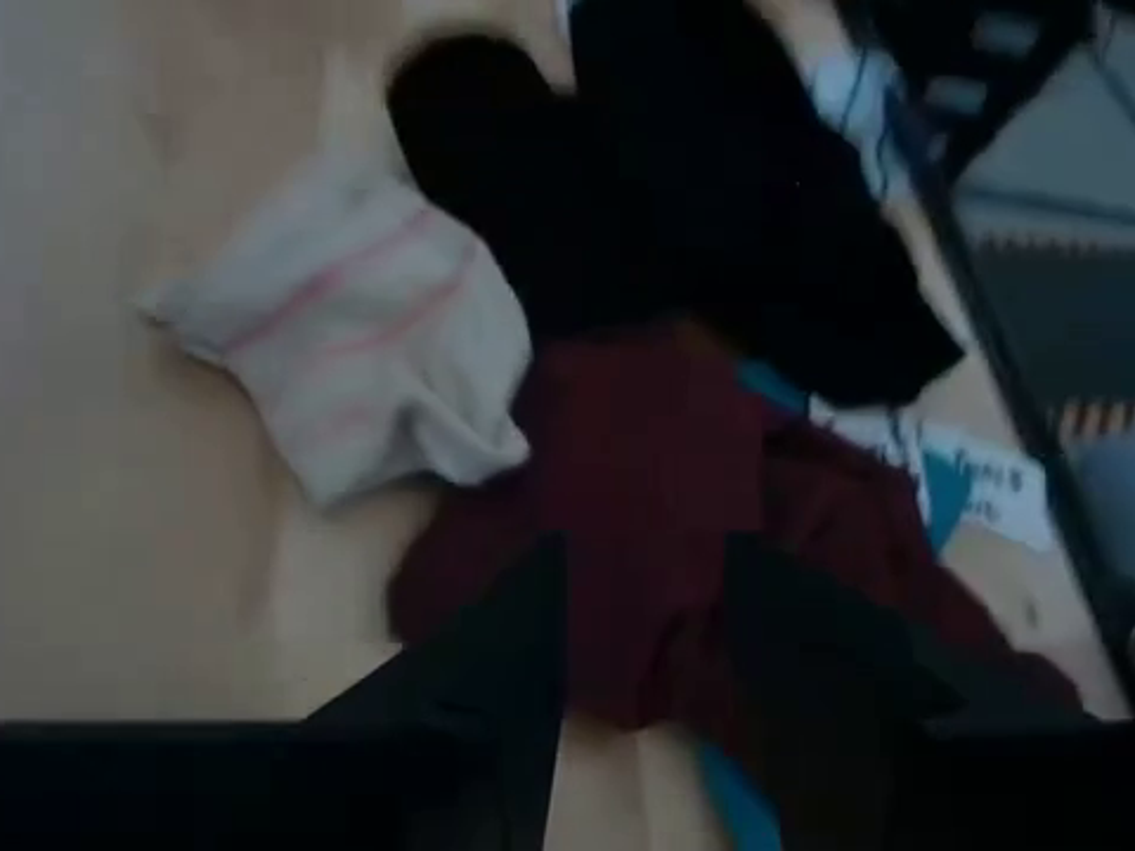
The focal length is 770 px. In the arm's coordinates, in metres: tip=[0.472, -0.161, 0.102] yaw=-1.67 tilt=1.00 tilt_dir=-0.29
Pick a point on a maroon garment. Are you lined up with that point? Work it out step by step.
Maroon garment: at (691, 473)
Going straight down, the gripper lands at: (517, 726)
Offset right in the picture ~ 0.034 m
Offset up in the picture ~ 0.055 m
Picture right, in the arm's axes = (cos(yaw), sin(yaw)) = (cos(-1.67), sin(-1.67)) = (-0.099, -0.995)
Picture up, in the arm's axes = (-sin(yaw), cos(yaw)) = (0.995, -0.099)
Move = offset right * picture right + offset up * picture up = 0.034 * (-0.099, -0.995) + 0.055 * (0.995, -0.099) = (0.051, -0.039) m
New position = tip + move = (0.472, -0.161) + (0.051, -0.039) = (0.523, -0.200) m
Length of the move = sqrt(0.051**2 + (-0.039)**2) = 0.064 m
Lined up (within 0.02 m)? 0.064 >= 0.02, so no
